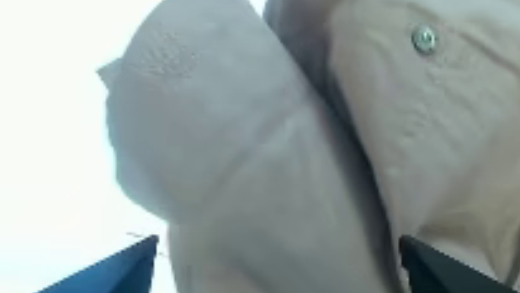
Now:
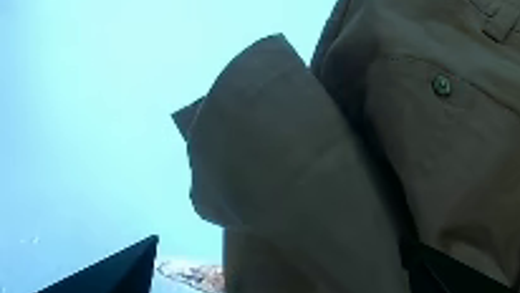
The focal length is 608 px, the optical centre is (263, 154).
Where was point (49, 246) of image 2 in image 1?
out of view
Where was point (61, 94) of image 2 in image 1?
out of view
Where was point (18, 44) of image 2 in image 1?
out of view
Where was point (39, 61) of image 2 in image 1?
out of view
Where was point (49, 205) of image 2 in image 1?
out of view
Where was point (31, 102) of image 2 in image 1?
out of view
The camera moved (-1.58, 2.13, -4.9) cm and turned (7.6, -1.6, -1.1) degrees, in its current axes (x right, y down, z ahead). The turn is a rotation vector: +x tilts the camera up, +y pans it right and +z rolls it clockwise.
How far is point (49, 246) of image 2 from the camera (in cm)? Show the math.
In image 1: out of view, so can't triangulate
Depth ≈ 36.4 cm
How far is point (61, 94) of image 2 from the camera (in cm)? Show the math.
In image 1: out of view, so can't triangulate
Depth ≈ 36.7 cm
